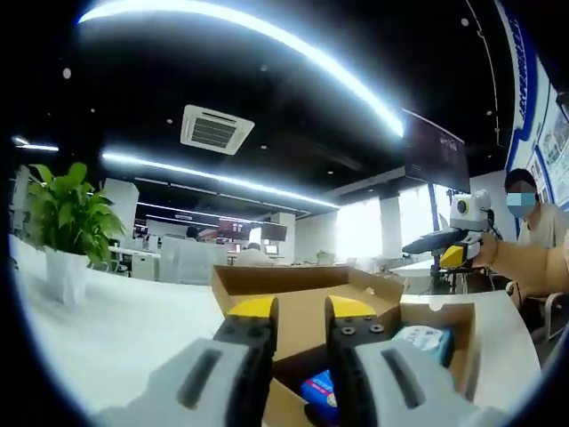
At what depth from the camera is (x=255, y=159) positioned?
10.993 ft

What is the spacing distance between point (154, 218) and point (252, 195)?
3.491 metres

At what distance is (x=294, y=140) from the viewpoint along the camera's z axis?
113.36 inches

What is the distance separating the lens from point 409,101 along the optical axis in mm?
1803

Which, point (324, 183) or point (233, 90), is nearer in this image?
point (233, 90)

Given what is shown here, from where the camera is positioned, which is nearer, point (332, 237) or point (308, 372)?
point (308, 372)

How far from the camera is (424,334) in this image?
0.617ft

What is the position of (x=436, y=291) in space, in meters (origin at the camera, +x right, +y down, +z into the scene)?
(0.658, 0.360, 0.654)

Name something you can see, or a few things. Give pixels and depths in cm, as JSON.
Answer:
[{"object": "shoe box", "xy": [307, 325], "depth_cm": 20.5}]

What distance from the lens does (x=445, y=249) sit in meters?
0.267

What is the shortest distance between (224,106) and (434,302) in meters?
2.718

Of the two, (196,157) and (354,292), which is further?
(196,157)

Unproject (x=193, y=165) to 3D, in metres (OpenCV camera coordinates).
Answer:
(-2.136, -1.017, 3.285)

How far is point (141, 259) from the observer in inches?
81.63

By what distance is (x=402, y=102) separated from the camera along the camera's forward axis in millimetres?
1850

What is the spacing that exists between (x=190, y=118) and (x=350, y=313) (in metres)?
2.588

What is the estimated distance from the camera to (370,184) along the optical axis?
4.197 meters

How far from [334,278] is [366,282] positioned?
71 mm
